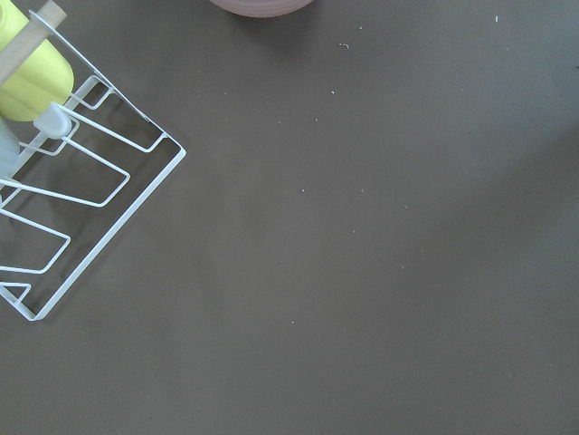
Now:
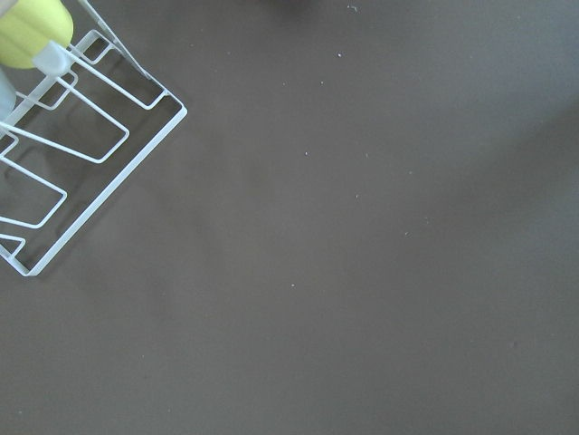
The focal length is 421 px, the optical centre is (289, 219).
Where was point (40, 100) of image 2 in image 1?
[41, 147]
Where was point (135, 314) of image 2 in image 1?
[139, 355]
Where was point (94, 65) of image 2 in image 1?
[94, 112]
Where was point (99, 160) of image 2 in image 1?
[100, 204]
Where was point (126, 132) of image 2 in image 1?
[126, 176]
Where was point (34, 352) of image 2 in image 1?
[42, 395]
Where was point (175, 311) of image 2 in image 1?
[178, 351]
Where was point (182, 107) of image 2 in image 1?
[181, 149]
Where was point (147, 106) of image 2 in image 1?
[147, 149]
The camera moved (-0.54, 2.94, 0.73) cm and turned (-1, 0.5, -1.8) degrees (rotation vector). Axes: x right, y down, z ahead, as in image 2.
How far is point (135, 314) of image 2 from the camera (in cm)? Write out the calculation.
Match in image 1: (139, 355)
Lens distortion: small
Without the rotation = (139, 355) rotated by (1, -0.5, 1.8) degrees = (132, 343)
Shift in y = 343 - 314 = 29 px
Pixels from centre = 343 - 219 = 124 px
Depth = (focal length * move down - pixels from centre * move ahead) / shift = (421 * 2.94 - 124 * 0.73) / 29 = (1237.74 - 90.52) / 29 = 1147.22 / 29 = 39.6 cm
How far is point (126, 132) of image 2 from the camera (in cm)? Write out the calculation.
Match in image 1: (126, 176)
Lens distortion: small
Without the rotation = (126, 176) rotated by (1, -0.5, 1.8) degrees = (123, 163)
Shift in y = 163 - 132 = 31 px
Pixels from centre = 163 - 219 = -56 px
Depth = (focal length * move down - pixels from centre * move ahead) / shift = (421 * 2.94 - (-56) * 0.73) / 31 = (1237.74 - (-40.88)) / 31 = 1278.62 / 31 = 41.2 cm
